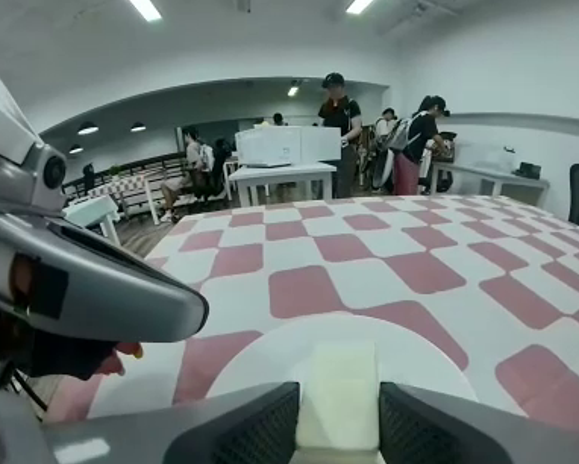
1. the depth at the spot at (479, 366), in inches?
4.0 in.
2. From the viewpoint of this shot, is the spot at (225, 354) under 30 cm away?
Yes
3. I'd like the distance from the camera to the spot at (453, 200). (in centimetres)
About 52.0 cm from the camera.
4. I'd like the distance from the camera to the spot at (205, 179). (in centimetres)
About 364.9 cm.
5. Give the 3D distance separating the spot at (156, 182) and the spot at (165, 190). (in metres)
Estimated: 0.477 m.
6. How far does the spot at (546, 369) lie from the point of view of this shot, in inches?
3.1 in.
